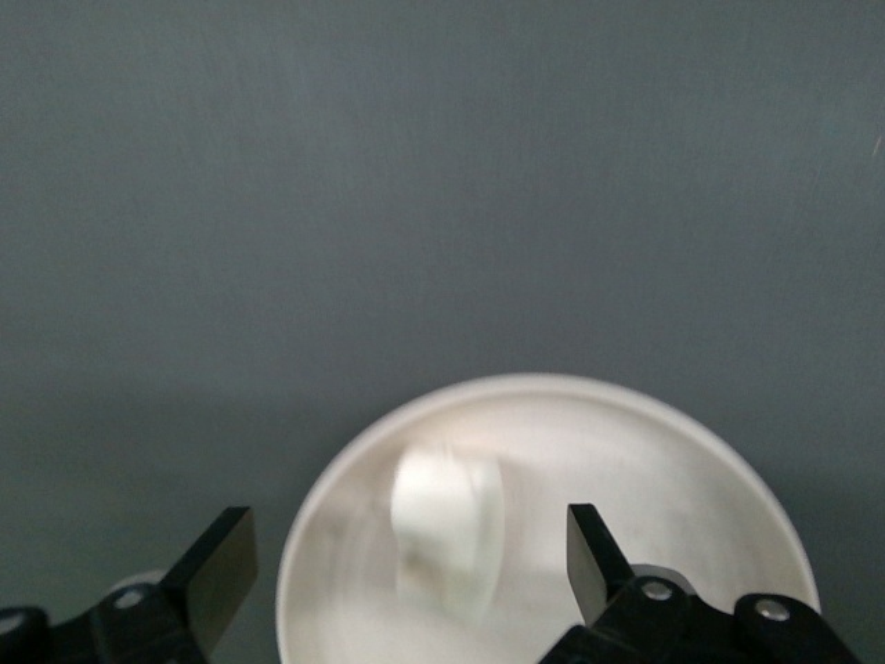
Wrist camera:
forward distance from the jaw tips along the gripper's axis to the small off-white rounded bun ... 1.7 inches
lateral gap from the fingertips to the small off-white rounded bun ... right: 0.4 inches
